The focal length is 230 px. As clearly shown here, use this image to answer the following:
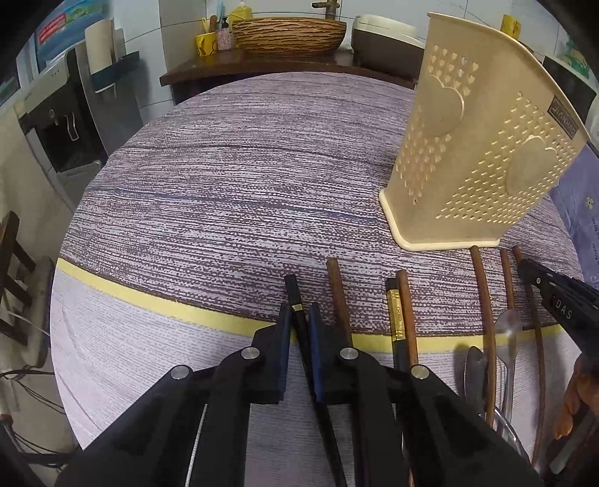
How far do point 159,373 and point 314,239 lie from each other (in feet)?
0.439

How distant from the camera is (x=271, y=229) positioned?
0.159m

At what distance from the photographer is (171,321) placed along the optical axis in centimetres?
12.0

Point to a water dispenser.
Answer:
[56, 124]

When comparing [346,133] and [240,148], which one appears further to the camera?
[346,133]

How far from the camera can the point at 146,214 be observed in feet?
0.528

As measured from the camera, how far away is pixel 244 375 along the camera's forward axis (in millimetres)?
65

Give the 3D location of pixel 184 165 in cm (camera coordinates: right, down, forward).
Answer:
(-11.3, -8.5, 19.5)

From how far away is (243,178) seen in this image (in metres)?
0.186

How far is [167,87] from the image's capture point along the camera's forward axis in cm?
54.5

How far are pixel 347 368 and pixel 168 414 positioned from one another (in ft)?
0.192

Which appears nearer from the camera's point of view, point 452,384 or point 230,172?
point 452,384

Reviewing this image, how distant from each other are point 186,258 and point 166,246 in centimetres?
2.2

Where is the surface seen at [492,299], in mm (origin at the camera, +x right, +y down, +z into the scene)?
(159, 40, 138)

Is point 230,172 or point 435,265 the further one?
point 230,172

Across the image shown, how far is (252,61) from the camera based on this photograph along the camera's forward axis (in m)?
0.476

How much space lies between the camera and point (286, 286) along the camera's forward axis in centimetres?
13.6

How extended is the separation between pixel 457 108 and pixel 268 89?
0.330 metres

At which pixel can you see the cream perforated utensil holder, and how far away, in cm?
(483, 149), 7.6 cm

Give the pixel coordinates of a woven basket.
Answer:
(288, 36)

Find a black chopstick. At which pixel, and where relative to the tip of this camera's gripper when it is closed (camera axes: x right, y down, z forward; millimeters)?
(294,292), offset (-3, -11, 3)
